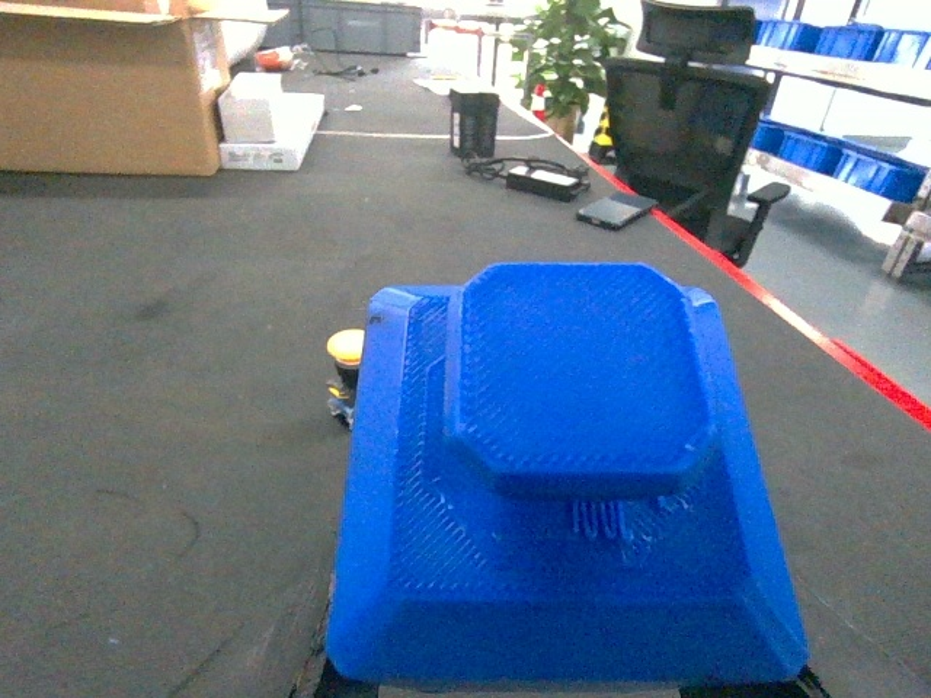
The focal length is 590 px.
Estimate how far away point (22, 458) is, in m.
0.449
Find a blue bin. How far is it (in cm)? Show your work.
Position in the image: (557, 515)
Edge pixels: (347, 477), (760, 473)
Apparent span = √((760 - 347)² + (477 - 473)²) = 413 px
Actual span ≈ 4.9 cm
Distance = focal length × actual span / apparent span = 590 × 4.9 / 413 = 7.0 cm
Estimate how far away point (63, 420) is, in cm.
48.9
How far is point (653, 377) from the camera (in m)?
0.064
